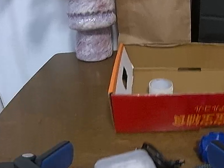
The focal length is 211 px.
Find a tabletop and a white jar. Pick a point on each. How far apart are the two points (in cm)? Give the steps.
Tabletop: at (63, 99), depth ≈ 40.7 cm
White jar: at (161, 86), depth ≈ 39.4 cm
Offset across the image ≈ 19.7 cm
Depth offset = 40.7 - 39.4 = 1.3 cm
Total distance = sqrt(offset across the image^2 + depth offset^2) = sqrt(19.7^2 + 1.3^2) = 19.7 cm
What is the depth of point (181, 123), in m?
0.309
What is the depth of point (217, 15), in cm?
49.3
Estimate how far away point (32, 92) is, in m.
0.436
